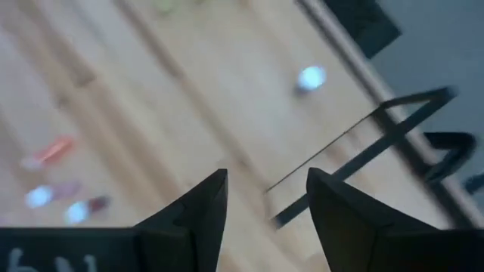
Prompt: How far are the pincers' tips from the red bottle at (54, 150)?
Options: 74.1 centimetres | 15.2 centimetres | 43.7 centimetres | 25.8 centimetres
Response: 43.7 centimetres

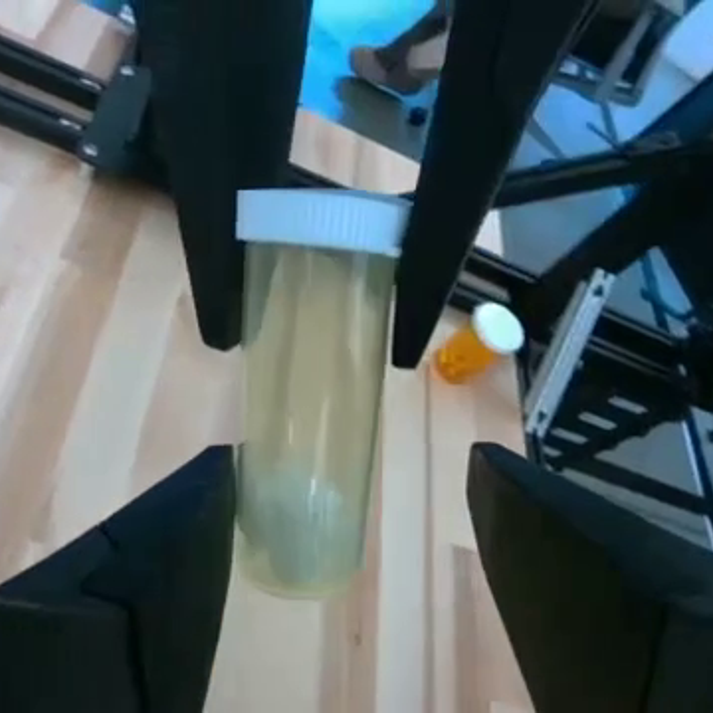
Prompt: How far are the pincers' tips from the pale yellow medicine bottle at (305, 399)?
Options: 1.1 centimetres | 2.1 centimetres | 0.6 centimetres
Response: 2.1 centimetres

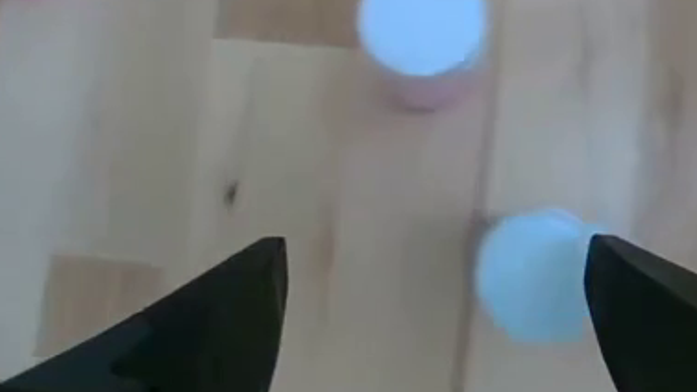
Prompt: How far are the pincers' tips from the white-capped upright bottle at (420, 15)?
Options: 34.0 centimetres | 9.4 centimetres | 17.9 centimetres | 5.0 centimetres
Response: 5.0 centimetres

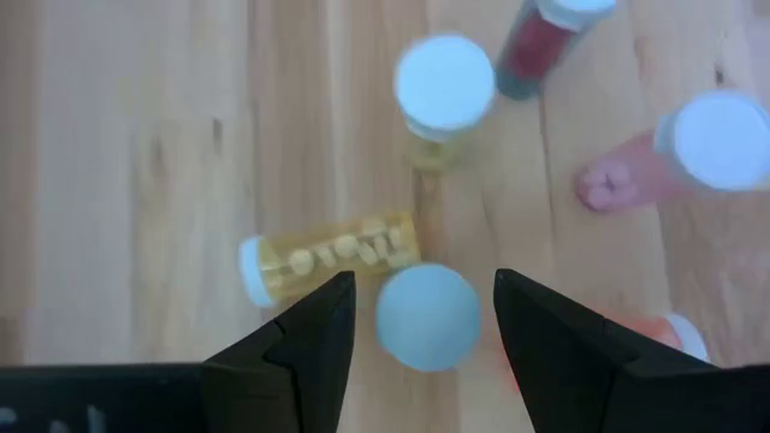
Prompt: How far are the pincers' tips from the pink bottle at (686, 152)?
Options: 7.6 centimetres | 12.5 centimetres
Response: 7.6 centimetres

